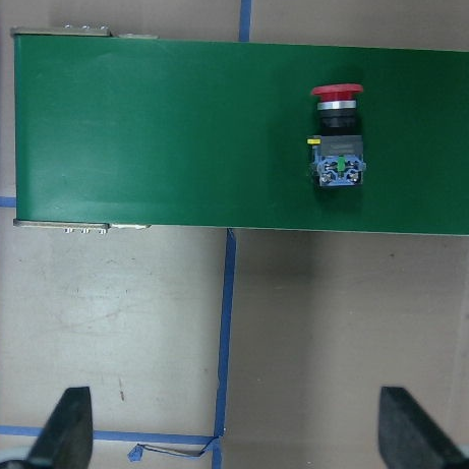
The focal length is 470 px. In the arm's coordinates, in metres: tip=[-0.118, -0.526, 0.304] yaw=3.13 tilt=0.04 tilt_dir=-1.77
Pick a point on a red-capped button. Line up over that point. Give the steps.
Red-capped button: pixel (335, 92)
Where the gripper would land: (215, 262)
Offset right in the picture ≈ 0.095 m
Offset up in the picture ≈ 0.147 m
Picture right, in the arm's axes = (cos(yaw), sin(yaw)) = (cos(3.13), sin(3.13)) = (-1.000, 0.012)
Picture up, in the arm's axes = (-sin(yaw), cos(yaw)) = (-0.012, -1.000)
Move = offset right × picture right + offset up × picture up = 0.095 × (-1.000, 0.012) + 0.147 × (-0.012, -1.000) = (-0.097, -0.146) m
Target = tip + move = (-0.118, -0.526) + (-0.097, -0.146) = (-0.215, -0.672) m
Length of the move = √((-0.097)² + (-0.146)²) = 0.175 m
Lined up before moving (within 0.02 m)? 0.175 ≥ 0.02, so no
